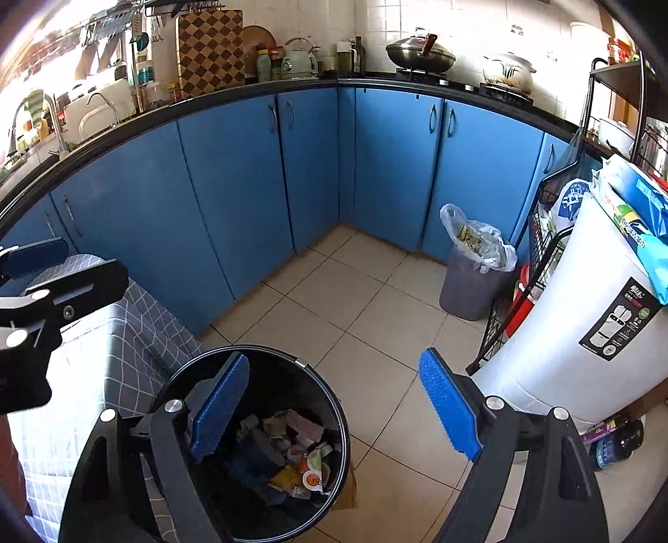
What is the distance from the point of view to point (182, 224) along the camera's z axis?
62.2cm

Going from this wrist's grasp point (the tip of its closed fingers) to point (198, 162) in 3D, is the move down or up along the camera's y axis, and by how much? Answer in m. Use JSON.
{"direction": "up", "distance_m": 0.368}

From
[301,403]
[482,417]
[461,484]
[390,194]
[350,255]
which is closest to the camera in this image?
[482,417]

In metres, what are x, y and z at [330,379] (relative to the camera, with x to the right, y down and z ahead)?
(-0.010, 0.299, 0.774)

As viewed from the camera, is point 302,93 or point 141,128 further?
point 302,93

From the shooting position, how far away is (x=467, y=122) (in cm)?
66.5

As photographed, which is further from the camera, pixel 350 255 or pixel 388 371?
pixel 350 255

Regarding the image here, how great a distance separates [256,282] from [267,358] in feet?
2.564

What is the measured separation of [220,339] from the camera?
0.869 m

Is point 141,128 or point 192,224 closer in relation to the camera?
point 141,128

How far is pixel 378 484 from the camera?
53.4cm

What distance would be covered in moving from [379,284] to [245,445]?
83.2cm

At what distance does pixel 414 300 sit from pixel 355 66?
128.7 cm

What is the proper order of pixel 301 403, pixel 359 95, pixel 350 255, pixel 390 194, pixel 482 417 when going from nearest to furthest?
pixel 482 417 → pixel 301 403 → pixel 359 95 → pixel 390 194 → pixel 350 255

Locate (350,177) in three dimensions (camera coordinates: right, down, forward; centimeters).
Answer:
(7.5, -49.3, 111.6)

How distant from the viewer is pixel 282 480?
0.327 m

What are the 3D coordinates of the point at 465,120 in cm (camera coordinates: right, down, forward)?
(45.0, -55.9, 66.3)

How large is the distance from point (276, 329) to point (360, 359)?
12.61 inches

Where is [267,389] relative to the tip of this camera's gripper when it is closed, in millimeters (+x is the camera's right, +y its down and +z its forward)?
(-99, 118, 217)

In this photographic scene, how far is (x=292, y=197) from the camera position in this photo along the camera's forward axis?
0.954 m

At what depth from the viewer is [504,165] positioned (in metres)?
0.679

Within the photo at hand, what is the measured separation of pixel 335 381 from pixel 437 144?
2.937 feet

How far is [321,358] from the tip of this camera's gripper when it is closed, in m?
0.730

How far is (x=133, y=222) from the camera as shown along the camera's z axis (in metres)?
0.486

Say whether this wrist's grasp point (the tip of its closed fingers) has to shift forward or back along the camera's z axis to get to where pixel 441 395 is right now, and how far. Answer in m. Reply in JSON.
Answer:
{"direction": "back", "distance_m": 0.041}

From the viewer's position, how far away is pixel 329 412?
0.775ft

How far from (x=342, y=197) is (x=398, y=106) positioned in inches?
21.57
